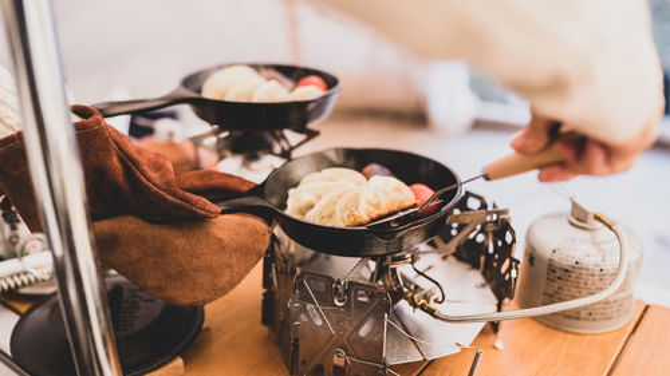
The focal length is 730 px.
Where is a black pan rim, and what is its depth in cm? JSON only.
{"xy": [363, 228], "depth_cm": 56.7}
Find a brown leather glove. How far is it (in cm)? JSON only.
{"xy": [182, 254], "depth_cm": 56.0}
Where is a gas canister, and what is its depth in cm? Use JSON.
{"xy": [578, 270], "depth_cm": 66.1}
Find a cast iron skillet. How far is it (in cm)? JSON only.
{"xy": [239, 110], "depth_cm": 72.1}
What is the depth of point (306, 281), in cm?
60.2
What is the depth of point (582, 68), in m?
0.374
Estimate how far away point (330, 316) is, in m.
0.601
